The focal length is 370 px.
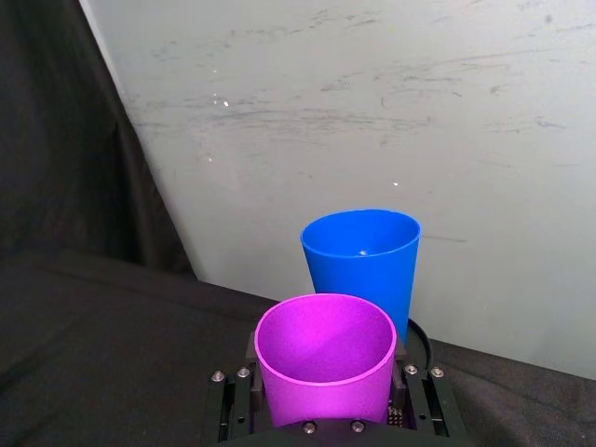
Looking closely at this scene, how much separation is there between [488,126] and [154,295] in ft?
1.627

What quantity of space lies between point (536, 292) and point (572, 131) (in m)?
0.247

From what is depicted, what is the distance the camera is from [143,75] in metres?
0.769

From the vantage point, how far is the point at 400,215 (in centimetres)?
21.5

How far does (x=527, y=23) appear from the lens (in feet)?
1.335

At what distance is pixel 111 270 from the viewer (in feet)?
1.864

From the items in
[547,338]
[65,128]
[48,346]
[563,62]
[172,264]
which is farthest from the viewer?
[172,264]

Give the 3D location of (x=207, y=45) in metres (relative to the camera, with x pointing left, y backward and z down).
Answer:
(0.160, -0.650, -0.319)

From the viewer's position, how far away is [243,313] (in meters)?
0.431

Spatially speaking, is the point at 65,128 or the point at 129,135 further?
the point at 129,135

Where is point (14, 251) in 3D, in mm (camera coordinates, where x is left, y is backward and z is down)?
(532, -683, 52)

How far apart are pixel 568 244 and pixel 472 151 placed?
181 mm

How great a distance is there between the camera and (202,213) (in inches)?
35.11

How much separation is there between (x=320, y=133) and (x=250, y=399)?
0.535 meters

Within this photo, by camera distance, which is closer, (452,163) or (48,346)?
(48,346)

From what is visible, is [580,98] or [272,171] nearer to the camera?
[580,98]

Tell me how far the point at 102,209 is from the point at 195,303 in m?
0.463

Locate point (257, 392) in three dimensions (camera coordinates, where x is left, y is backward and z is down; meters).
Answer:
(0.014, -0.132, 0.061)

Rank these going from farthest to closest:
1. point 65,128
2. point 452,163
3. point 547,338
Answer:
1. point 65,128
2. point 547,338
3. point 452,163

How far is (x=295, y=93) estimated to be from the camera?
603mm

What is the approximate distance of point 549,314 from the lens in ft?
1.817

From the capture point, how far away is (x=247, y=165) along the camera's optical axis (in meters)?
0.739

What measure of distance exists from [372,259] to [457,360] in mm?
209
